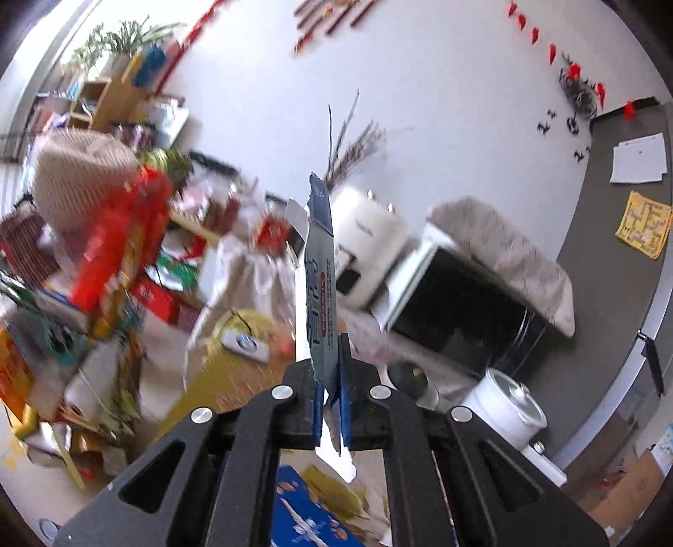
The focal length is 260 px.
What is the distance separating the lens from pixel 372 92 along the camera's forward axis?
0.771 meters

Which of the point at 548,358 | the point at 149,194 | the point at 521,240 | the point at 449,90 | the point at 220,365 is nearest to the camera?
the point at 149,194

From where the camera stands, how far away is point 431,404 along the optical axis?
492mm

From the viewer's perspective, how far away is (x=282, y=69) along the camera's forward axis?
30.75 inches

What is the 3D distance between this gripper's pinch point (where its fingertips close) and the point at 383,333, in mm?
551

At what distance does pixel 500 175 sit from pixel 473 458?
1.039 metres

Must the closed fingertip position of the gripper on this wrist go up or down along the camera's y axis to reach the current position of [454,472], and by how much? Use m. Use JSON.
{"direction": "down", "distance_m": 0.019}

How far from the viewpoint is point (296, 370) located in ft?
0.313

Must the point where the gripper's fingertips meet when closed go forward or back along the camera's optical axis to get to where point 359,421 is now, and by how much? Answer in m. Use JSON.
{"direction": "back", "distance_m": 0.060}

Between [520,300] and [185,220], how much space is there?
0.973 m

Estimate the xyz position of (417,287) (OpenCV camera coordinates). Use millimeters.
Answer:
(200, 21, 581)

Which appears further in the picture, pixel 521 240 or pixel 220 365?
pixel 521 240

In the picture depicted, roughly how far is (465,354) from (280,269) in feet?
1.809

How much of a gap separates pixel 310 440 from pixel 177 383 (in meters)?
0.796

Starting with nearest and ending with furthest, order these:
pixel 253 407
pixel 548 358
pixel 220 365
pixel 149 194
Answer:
1. pixel 253 407
2. pixel 149 194
3. pixel 220 365
4. pixel 548 358

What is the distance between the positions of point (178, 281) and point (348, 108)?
816 millimetres

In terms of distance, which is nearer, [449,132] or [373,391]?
[373,391]

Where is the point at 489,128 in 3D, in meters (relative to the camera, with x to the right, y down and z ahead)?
(0.610, -0.580, 0.740)

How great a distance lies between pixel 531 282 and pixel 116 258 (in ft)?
2.630

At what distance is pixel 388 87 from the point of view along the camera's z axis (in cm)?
75.9

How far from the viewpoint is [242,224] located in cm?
72.5

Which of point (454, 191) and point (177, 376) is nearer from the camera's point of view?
point (177, 376)

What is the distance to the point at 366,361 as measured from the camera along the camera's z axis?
0.669m

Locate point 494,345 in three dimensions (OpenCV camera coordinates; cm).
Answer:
(45.0, 18.3, 59.5)

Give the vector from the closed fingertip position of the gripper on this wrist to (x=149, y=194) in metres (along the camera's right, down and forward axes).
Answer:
(-0.213, -0.133, 0.108)

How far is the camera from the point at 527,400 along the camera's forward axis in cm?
47.6

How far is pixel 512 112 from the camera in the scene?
0.705 meters
